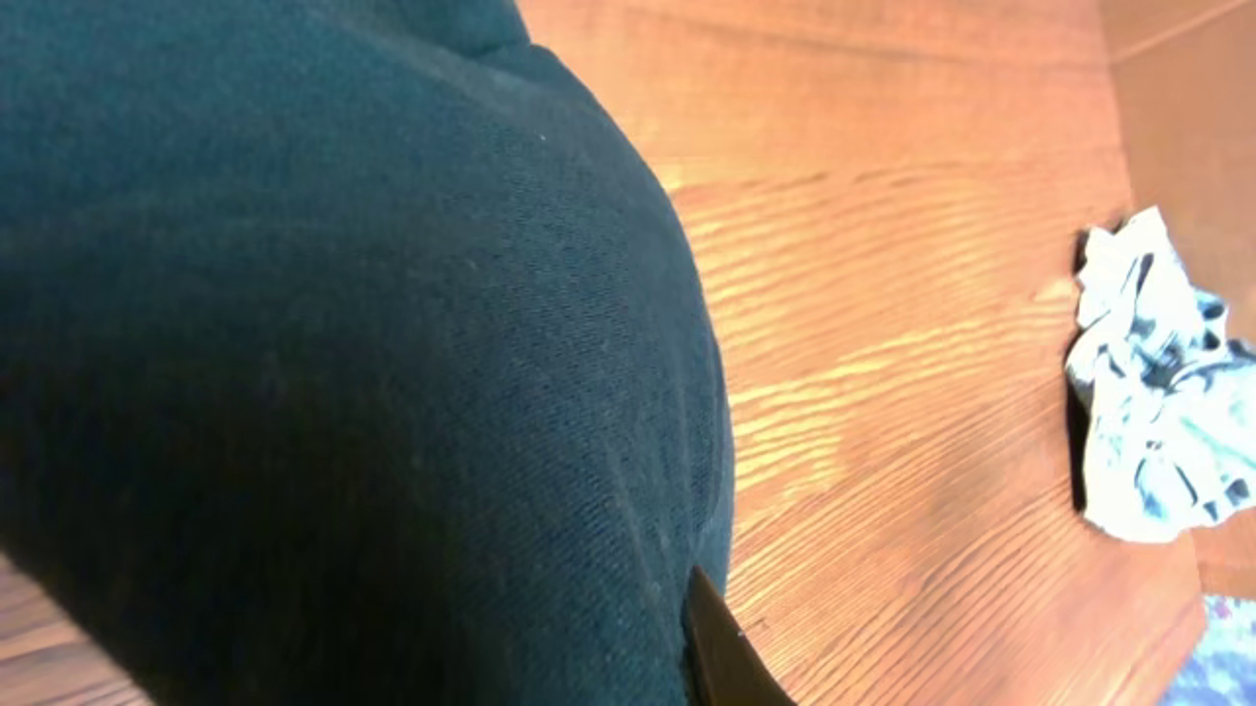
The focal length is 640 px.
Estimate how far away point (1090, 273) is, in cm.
59.9
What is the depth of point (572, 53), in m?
0.315
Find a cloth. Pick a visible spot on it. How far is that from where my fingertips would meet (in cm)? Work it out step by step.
Where the fingertips would meet: pixel (623, 579), depth ≈ 9.5 cm
Cloth: pixel (1162, 379), depth ≈ 56.3 cm
Forward = object depth - fingertip depth = 56.3 - 9.5 = 46.8 cm
Right of the fingertips ≈ 47.6 cm
Down from the fingertips ≈ -1.1 cm
Total distance = √(forward² + right² + down²) = √(46.8² + 47.6² + (-1.1)²) = 66.8 cm
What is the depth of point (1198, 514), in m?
0.566
